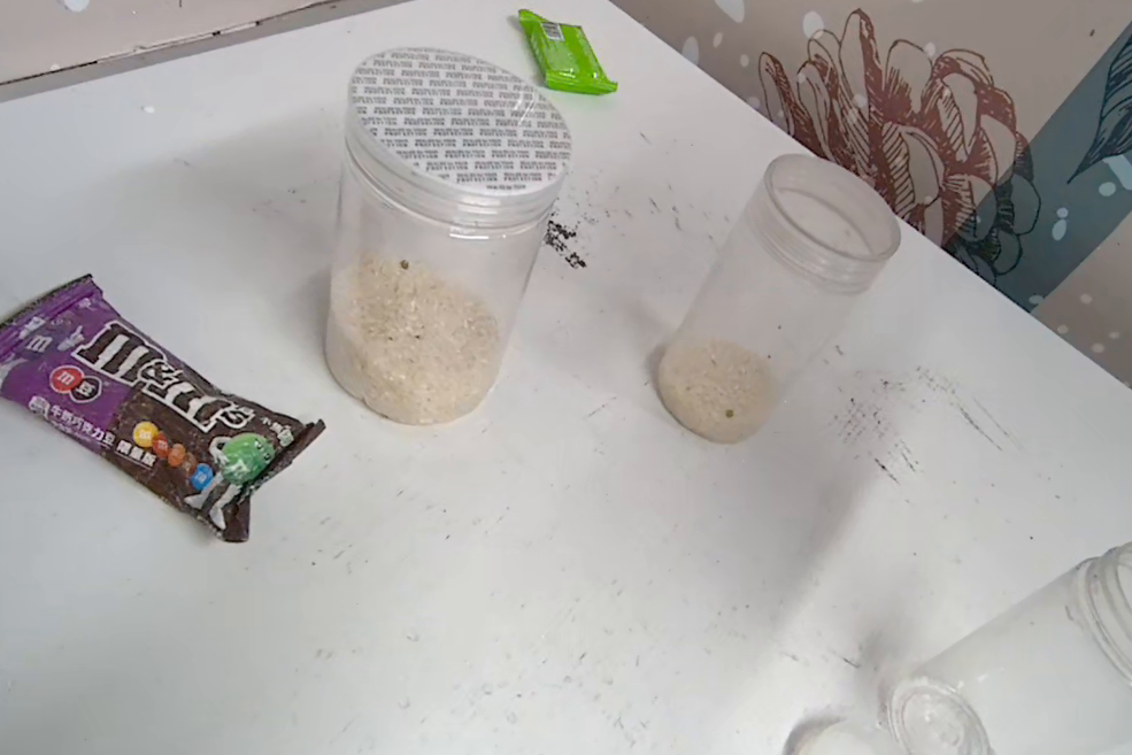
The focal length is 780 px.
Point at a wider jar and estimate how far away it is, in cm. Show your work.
Location: (453, 133)
Edge pixels: (337, 227), (540, 247)
Span in the image = √((540 − 337)² + (247 − 227)²) = 204 px
True span ≈ 7.7 cm
Distance = focal length × true span ÷ span in the image = 780 × 7.7 ÷ 204 = 29.4 cm
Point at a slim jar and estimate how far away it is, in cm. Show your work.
Location: (813, 238)
Edge pixels: (716, 262), (825, 342)
Span in the image = √((825 − 716)² + (342 − 262)²) = 135 px
True span ≈ 6.0 cm
Distance = focal length × true span ÷ span in the image = 780 × 6.0 ÷ 135 = 34.7 cm
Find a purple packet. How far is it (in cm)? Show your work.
Location: (62, 359)
Edge pixels: (8, 318), (264, 480)
Span in the image = √((264 − 8)² + (480 − 318)²) = 303 px
True span ≈ 12.0 cm
Distance = focal length × true span ÷ span in the image = 780 × 12.0 ÷ 303 = 30.9 cm
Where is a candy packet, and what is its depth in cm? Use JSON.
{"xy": [560, 43], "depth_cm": 57.2}
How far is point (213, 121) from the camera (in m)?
0.426
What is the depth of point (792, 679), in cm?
34.1
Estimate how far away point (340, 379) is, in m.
0.348
